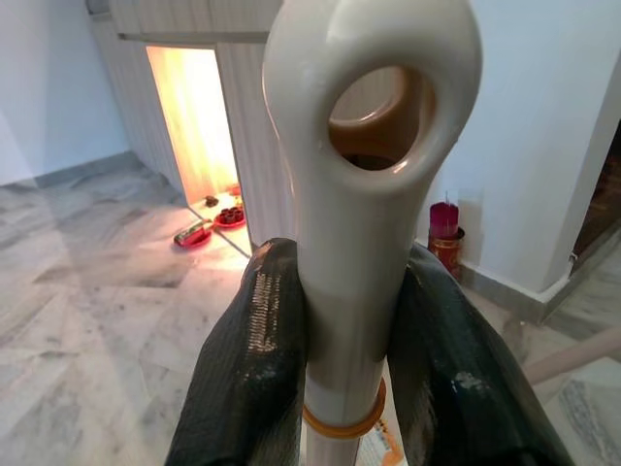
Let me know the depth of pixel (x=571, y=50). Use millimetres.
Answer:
Pixel (x=571, y=50) lies at roughly 846 millimetres from the camera.
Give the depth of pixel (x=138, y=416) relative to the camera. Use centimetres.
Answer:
From where the picture was taken, pixel (x=138, y=416) is about 99.4 centimetres away.
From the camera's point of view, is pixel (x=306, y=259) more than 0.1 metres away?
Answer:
no
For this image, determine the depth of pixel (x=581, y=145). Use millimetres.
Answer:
The camera is separated from pixel (x=581, y=145) by 892 millimetres.
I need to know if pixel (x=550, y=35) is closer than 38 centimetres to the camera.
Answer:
no
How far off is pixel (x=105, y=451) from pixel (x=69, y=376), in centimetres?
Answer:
A string stretched from pixel (x=69, y=376) to pixel (x=105, y=451) would measure 30.0 centimetres.
